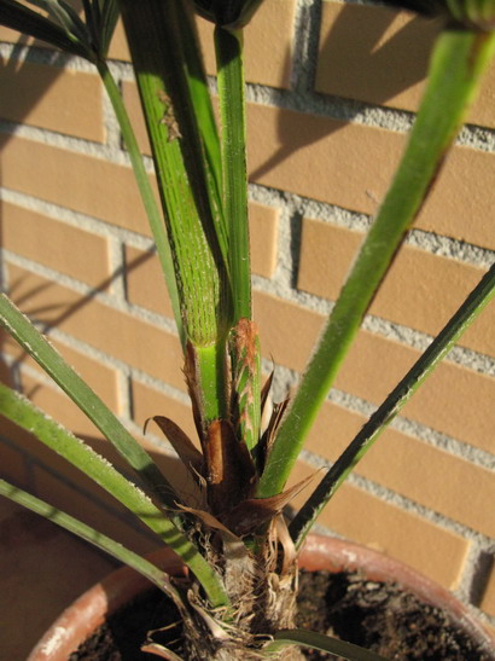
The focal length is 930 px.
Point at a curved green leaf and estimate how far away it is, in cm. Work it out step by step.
Pixel: (320, 644)
Edges: (274, 637), (385, 659)
Size in pixels = sqrt((385 - 274)^2 + (659 - 637)^2) = 113 px
Physical size: about 6.6 cm
Depth = focal length * physical size / size in pixels = 930 * 6.6 / 113 = 54.3 cm
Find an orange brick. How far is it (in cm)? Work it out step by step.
Pixel: (392, 532)
Edges: (291, 480), (463, 567)
Size in pixels = sqrt((463 - 291)^2 + (567 - 480)^2) = 193 px
Physical size: about 16.9 cm
Depth = focal length * physical size / size in pixels = 930 * 16.9 / 193 = 81.4 cm
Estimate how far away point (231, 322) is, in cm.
50.2
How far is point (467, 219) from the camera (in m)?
0.658
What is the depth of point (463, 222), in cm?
66.1
